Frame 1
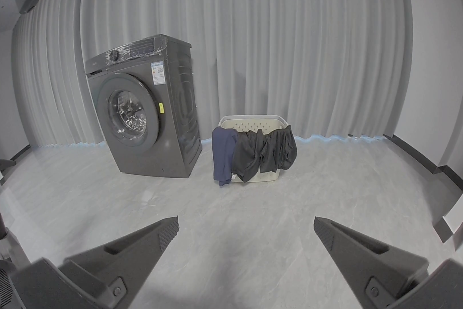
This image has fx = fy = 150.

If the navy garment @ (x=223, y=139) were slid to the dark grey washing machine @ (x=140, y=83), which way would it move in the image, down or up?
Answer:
up
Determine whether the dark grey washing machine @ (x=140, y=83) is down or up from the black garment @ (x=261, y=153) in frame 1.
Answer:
up
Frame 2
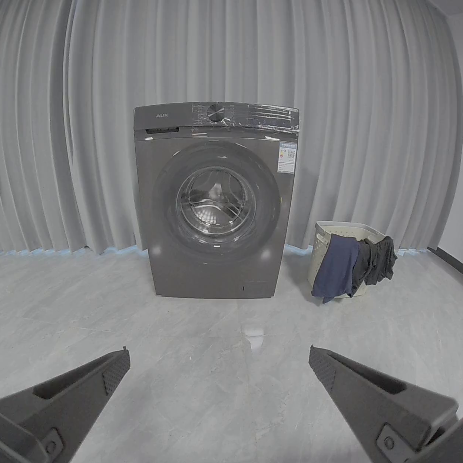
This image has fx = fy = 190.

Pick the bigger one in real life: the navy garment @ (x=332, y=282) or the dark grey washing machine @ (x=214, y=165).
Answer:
the dark grey washing machine
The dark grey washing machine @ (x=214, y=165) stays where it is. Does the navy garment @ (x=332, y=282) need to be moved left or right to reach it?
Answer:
left
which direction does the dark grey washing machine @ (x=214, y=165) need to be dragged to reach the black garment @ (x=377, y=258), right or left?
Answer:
right
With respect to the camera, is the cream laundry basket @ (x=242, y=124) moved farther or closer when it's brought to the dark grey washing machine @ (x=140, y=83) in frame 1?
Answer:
closer
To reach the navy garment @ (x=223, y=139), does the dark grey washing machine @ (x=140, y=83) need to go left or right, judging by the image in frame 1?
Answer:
right
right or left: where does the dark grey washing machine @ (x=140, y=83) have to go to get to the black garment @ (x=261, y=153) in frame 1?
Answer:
right
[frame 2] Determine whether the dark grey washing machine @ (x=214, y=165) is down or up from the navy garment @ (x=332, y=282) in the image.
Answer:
up
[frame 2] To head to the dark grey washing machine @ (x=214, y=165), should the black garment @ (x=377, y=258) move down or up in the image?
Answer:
up
